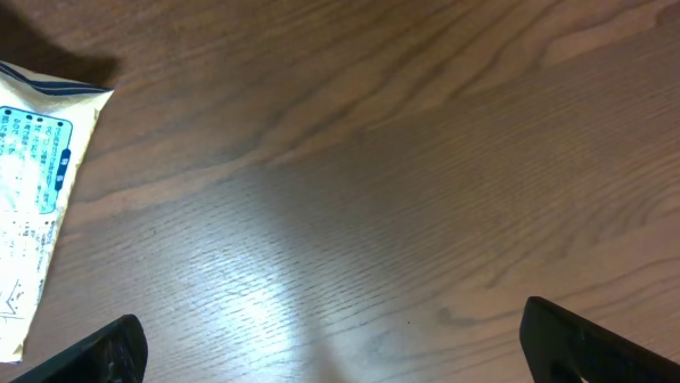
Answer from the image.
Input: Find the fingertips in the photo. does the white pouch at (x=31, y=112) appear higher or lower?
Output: Higher.
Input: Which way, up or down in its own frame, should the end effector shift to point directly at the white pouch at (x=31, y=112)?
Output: Up.
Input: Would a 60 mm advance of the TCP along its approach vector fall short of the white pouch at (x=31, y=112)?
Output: Yes.
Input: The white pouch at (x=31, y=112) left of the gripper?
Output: Yes.
